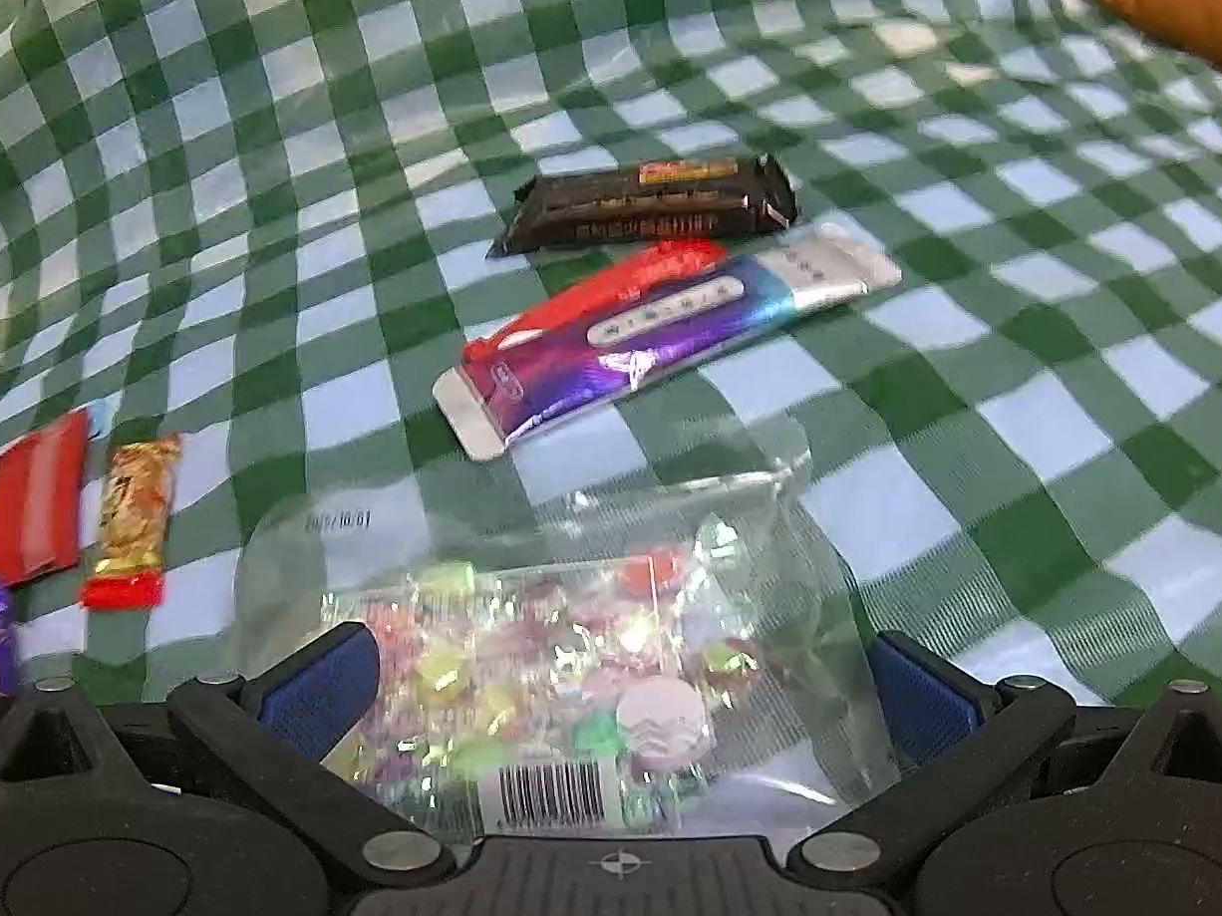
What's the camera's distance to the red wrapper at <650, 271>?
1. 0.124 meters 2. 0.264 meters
2. 0.264 meters
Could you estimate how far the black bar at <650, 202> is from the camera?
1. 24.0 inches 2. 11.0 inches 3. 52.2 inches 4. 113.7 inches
2. 11.0 inches
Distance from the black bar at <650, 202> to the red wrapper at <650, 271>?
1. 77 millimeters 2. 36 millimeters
2. 36 millimeters
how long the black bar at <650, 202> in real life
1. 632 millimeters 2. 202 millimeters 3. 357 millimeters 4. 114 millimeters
4. 114 millimeters
